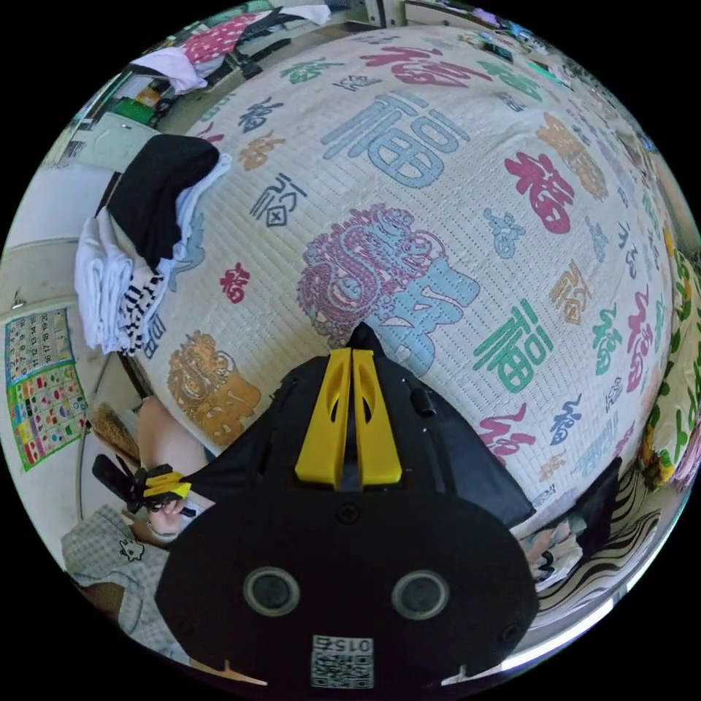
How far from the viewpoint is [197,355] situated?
0.281m

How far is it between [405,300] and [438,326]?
4.7 centimetres

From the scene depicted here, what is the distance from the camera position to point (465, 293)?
0.203 metres

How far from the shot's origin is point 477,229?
182 millimetres

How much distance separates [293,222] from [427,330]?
20.1 cm

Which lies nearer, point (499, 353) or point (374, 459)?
point (374, 459)

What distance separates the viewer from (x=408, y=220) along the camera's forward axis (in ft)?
0.631

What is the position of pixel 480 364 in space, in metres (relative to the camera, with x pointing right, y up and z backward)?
(0.154, -0.008, -0.218)

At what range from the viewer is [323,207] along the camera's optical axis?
7.84 inches

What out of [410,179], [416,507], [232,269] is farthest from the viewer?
[232,269]

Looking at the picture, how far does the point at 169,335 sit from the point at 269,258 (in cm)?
24.9

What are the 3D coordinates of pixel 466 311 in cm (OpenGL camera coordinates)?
(13.1, 5.2, -20.8)

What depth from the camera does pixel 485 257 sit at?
0.189 meters

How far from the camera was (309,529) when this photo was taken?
1.61 inches

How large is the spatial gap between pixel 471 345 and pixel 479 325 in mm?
25

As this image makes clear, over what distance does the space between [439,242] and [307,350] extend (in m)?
0.200

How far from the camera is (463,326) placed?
212mm

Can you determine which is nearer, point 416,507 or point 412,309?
point 416,507

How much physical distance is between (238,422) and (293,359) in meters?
0.159

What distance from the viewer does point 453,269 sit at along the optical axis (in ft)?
0.652

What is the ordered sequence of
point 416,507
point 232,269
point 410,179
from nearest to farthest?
point 416,507, point 410,179, point 232,269

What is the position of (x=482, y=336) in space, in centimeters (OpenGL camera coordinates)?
(15.3, 2.5, -21.1)

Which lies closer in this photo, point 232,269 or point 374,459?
point 374,459
